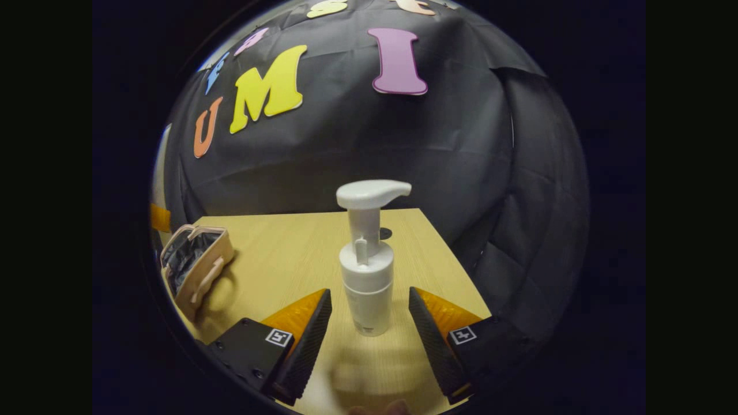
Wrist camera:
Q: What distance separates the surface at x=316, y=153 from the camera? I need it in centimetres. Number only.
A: 47.9
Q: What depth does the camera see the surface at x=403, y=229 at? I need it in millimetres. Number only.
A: 432
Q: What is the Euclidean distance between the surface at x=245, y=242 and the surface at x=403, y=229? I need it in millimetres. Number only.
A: 420
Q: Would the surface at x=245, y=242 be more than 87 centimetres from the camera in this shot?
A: no
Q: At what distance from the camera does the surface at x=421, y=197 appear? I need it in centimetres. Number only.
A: 53.2
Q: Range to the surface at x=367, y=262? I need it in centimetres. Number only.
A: 12.6
